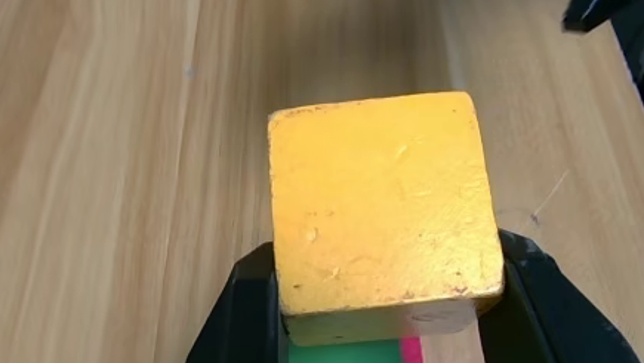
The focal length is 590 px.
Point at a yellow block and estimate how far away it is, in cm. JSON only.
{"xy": [387, 249], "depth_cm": 10.5}
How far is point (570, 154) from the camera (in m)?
0.271
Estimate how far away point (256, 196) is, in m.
0.259
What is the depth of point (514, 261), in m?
0.106
